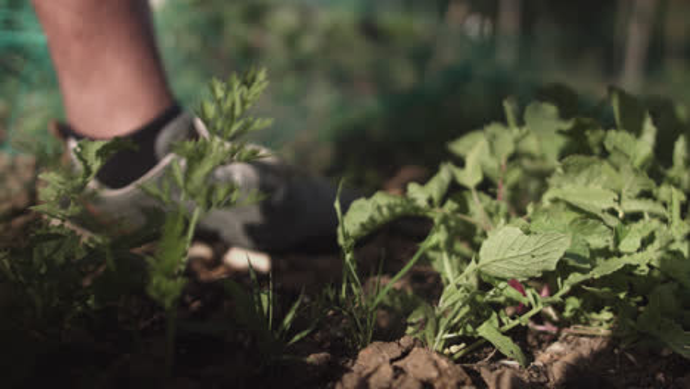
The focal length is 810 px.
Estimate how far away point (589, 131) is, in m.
0.728
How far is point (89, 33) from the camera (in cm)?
80.1
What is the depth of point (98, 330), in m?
0.593
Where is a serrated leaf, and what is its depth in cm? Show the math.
Location: (521, 254)
Edge pixels: (479, 258), (569, 245)
Size in the image = √((569 - 479)² + (258 - 245)²) = 91 px
True size ≈ 6.6 cm
Distance from the camera = focal length · true size / size in the image = 810 · 6.6 / 91 = 58.7 cm
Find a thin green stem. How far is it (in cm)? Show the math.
Location: (170, 339)
Edge pixels: (168, 377), (176, 302)
Size in the image = √((176 - 168)² + (377 - 302)²) = 75 px
True size ≈ 4.8 cm
Distance from the camera = focal length · true size / size in the image = 810 · 4.8 / 75 = 51.8 cm
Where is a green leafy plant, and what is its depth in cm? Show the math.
Location: (196, 184)
Edge pixels: (167, 367), (252, 69)
Size in the image = √((252 - 167)² + (367 - 69)²) = 310 px
True size ≈ 21.1 cm
Distance from the camera = focal length · true size / size in the image = 810 · 21.1 / 310 = 55.1 cm
